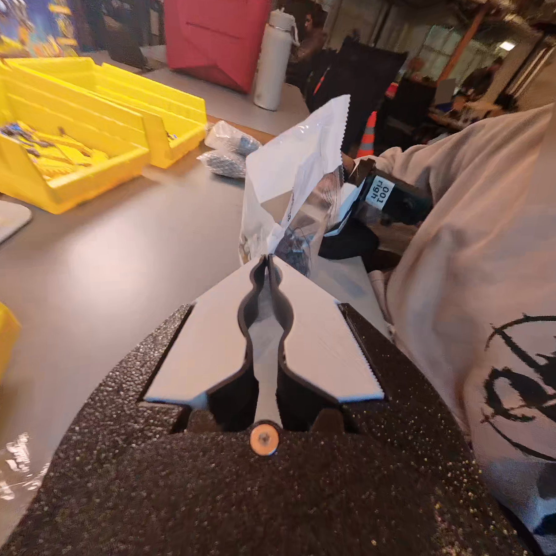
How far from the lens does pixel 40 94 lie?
0.438m

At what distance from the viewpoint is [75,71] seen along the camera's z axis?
54.5cm

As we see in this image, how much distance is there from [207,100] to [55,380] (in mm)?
849

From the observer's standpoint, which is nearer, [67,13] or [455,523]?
[455,523]

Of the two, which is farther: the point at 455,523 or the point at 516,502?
the point at 516,502

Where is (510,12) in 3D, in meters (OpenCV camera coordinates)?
(4.201, -4.814, 4.677)

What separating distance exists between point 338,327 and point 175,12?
45.92 inches

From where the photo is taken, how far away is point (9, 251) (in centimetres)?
28.7

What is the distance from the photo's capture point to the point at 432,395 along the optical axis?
0.066 metres

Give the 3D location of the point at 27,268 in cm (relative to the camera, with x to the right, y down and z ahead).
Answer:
(-28.9, -1.1, 27.8)

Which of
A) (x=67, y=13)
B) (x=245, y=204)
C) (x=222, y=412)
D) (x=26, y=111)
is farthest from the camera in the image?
(x=67, y=13)

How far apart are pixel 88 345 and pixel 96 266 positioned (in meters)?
0.113

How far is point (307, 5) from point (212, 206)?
4.691m

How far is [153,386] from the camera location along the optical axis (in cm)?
6.5

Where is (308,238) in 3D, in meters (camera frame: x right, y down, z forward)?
(0.021, -0.028, 0.175)

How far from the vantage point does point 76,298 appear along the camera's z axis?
0.270 metres

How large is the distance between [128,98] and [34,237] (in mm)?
494

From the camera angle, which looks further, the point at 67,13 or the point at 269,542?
the point at 67,13

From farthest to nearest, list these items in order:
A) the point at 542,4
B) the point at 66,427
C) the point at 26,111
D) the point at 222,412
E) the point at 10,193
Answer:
1. the point at 542,4
2. the point at 26,111
3. the point at 10,193
4. the point at 66,427
5. the point at 222,412

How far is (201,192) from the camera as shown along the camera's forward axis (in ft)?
1.632

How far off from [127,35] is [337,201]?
1.050 meters

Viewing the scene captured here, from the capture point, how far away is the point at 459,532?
4.0 cm

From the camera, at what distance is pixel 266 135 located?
2.258 feet
